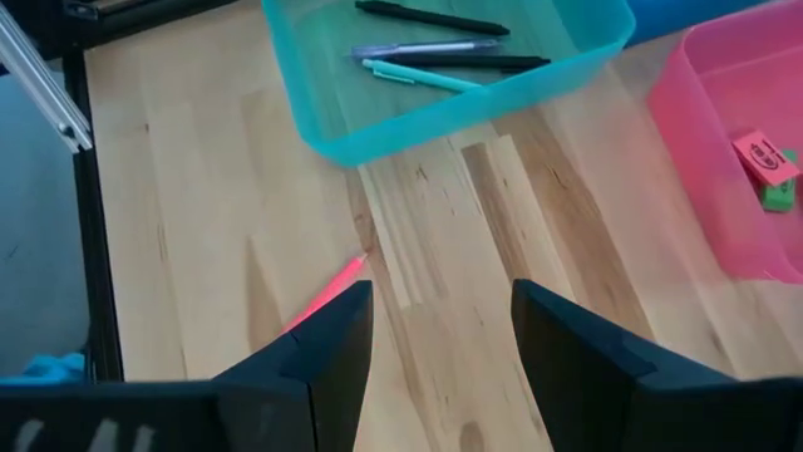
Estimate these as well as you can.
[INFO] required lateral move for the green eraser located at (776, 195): right
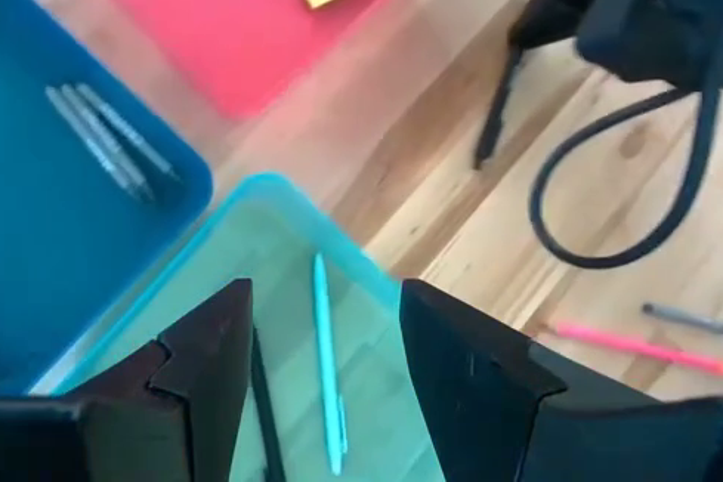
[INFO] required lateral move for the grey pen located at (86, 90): left
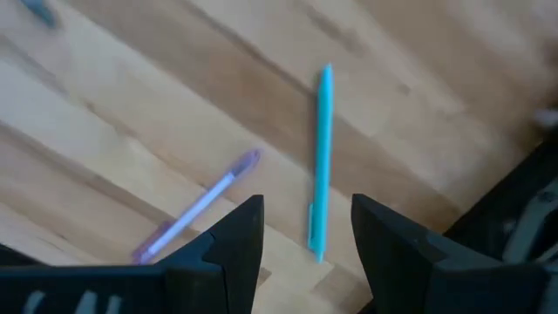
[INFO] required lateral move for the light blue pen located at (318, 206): right
